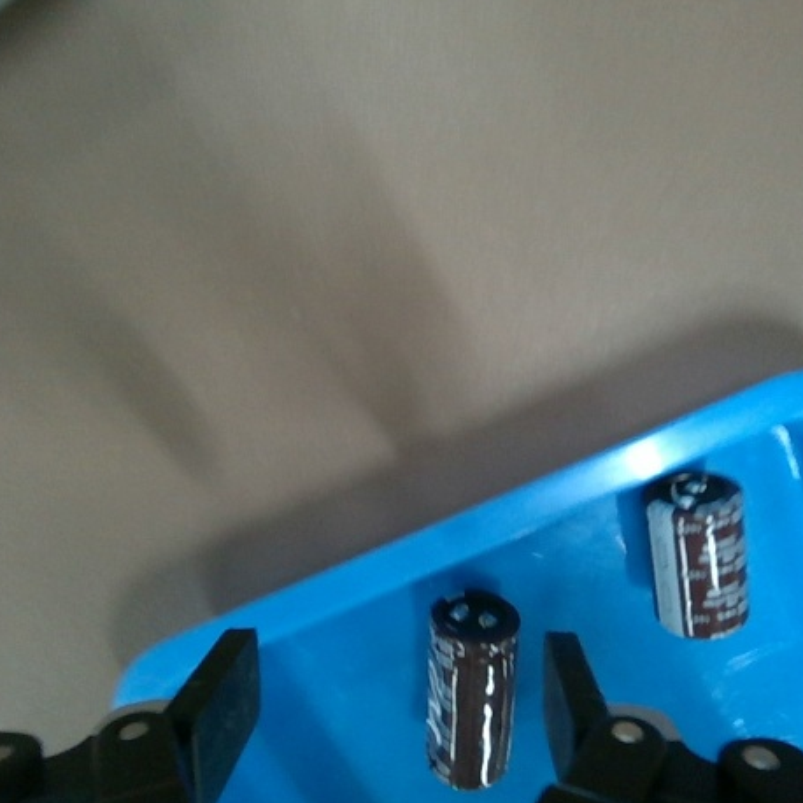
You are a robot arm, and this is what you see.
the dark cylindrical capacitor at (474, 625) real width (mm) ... 28
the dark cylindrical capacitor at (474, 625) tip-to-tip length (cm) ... 7
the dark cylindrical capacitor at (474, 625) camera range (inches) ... 9
